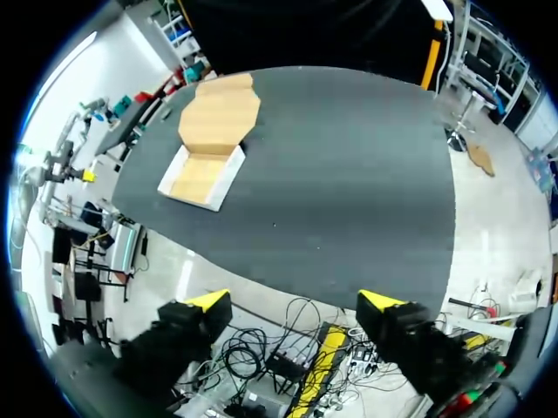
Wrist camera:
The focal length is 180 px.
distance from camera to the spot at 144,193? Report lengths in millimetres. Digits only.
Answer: 444
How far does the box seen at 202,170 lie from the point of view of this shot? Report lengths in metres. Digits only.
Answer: 0.400
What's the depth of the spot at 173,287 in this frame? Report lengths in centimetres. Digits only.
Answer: 115.5
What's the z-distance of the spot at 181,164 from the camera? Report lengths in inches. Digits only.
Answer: 16.3
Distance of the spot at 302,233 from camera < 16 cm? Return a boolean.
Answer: false
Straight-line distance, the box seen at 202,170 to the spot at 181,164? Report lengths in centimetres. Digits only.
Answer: 8.6
